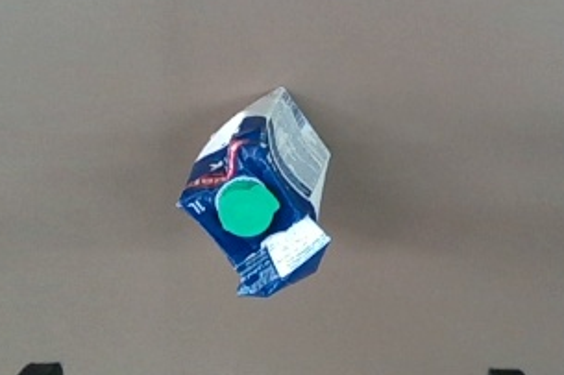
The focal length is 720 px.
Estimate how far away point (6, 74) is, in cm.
57.2
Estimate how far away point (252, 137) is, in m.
0.44
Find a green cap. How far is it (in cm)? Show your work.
Pixel: (245, 205)
Edge pixels: (224, 186), (266, 227)
Apparent size = √((266 − 224)² + (227 − 186)²) = 59 px
Physical size ≈ 3.3 cm
Distance from the camera = focal length × physical size ÷ apparent size = 720 × 3.3 ÷ 59 = 40.3 cm
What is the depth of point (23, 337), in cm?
62.5
